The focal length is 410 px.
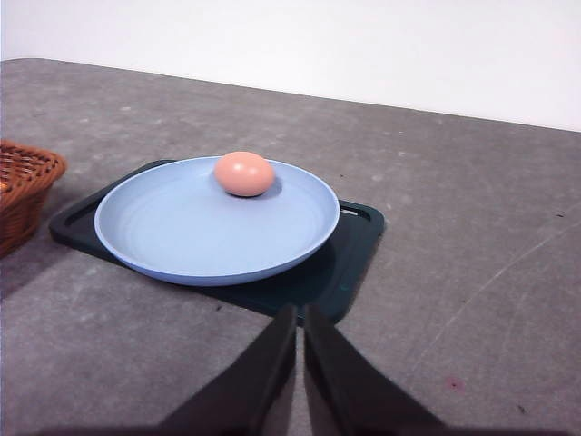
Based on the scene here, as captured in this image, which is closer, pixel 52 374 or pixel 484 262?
pixel 52 374

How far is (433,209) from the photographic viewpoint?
421 mm

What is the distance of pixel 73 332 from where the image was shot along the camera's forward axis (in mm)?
266

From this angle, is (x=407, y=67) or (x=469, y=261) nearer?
(x=469, y=261)

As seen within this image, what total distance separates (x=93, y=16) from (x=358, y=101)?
544 millimetres

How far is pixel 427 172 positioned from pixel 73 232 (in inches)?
14.99

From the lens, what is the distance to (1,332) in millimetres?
262

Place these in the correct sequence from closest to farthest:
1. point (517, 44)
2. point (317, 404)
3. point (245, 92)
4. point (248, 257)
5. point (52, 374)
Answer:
1. point (317, 404)
2. point (52, 374)
3. point (248, 257)
4. point (517, 44)
5. point (245, 92)

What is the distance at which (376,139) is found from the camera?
0.579m

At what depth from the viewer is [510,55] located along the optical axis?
0.619 metres

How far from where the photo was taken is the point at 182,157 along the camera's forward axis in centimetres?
49.9

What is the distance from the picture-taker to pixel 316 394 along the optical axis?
9.1 cm

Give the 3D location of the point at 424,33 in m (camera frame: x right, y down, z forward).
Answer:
(0.195, -0.285, 0.640)

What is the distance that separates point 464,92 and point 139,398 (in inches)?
25.16

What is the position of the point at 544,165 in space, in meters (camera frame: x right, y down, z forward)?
(0.311, -0.065, 0.523)

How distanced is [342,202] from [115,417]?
10.55 inches

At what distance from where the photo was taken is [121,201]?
1.181 ft

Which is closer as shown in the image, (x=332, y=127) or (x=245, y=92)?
(x=332, y=127)

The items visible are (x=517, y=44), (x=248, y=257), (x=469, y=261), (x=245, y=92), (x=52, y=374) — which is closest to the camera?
(x=52, y=374)

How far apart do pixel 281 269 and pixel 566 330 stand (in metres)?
0.203

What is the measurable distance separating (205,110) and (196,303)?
43.4 cm

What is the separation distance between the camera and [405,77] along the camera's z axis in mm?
682

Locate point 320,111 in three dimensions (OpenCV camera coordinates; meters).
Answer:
(0.037, -0.173, 0.674)
